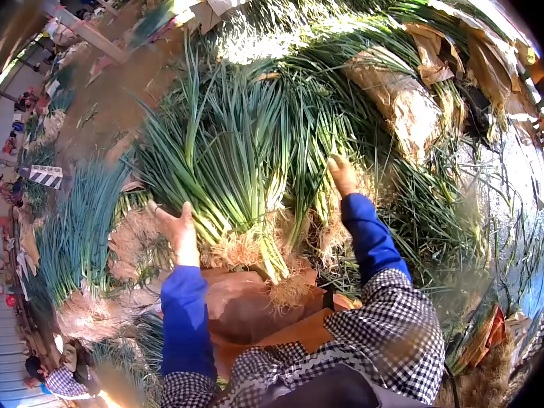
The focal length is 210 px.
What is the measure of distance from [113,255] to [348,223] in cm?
86.1

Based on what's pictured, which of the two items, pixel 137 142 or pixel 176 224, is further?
pixel 137 142

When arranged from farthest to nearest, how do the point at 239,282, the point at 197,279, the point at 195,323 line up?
the point at 239,282
the point at 197,279
the point at 195,323

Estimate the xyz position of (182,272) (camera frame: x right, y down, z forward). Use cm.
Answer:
(-18.5, 14.4, 39.2)

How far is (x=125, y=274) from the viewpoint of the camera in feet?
2.186

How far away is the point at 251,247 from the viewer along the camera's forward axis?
546 mm

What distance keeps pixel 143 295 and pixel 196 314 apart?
52.0cm

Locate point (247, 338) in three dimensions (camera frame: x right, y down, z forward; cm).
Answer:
(-5.8, 34.4, 45.1)

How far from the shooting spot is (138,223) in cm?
64.0

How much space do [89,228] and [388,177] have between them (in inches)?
50.70

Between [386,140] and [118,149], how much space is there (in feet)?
4.039

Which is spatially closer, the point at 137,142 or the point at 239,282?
the point at 239,282

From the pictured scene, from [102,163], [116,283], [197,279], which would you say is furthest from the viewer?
[102,163]

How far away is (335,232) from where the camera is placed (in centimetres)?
65.1

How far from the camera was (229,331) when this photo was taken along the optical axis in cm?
43.1

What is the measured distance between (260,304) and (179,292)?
0.194m

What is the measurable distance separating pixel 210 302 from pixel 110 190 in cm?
64.4

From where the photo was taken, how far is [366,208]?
47.2cm

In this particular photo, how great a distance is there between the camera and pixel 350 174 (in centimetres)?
53.2

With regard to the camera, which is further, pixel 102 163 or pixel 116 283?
pixel 102 163

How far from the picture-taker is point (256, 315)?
434 mm

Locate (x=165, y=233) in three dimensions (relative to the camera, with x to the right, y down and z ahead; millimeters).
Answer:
(-249, 68, 442)

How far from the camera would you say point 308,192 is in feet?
2.251
